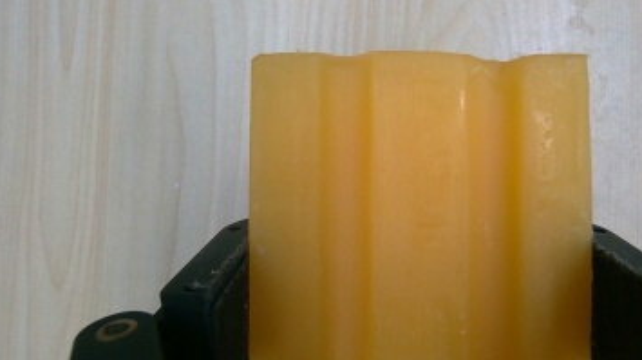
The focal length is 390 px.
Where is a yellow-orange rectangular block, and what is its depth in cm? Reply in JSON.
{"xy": [420, 212], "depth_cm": 7.4}
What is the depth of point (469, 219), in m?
0.075
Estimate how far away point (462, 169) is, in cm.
7.4
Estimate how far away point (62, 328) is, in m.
0.177
